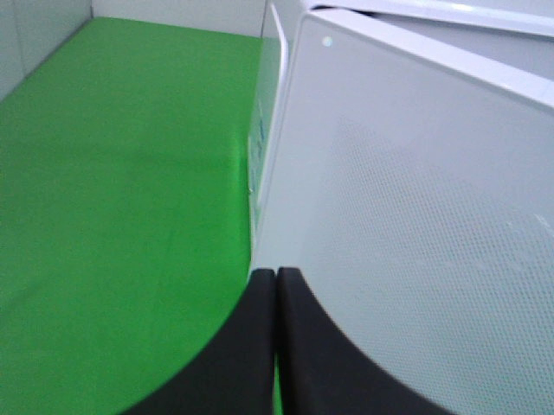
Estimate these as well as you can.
Query: Give the depth of the spot at pixel (x=322, y=351) relative to the camera.
Result: It's 3.0 in away.
Query: How far into the scene is the spot at pixel (x=403, y=395), counting from the camera?
Result: Roughly 2.5 in.
Query: Which is closer to the camera if you compare the spot at pixel (x=31, y=182) and the spot at pixel (x=185, y=363)?
Result: The spot at pixel (x=185, y=363) is closer to the camera.
Query: What's the camera's distance to the spot at pixel (x=51, y=74)?
Result: About 28.4 in.
Query: Which is closer: the spot at pixel (x=45, y=269), the spot at pixel (x=155, y=121)?
Result: That would be the spot at pixel (x=45, y=269).
Query: Tell me the distance between the spot at pixel (x=51, y=74) and the spot at pixel (x=45, y=269).
Result: It's about 18.0 in.
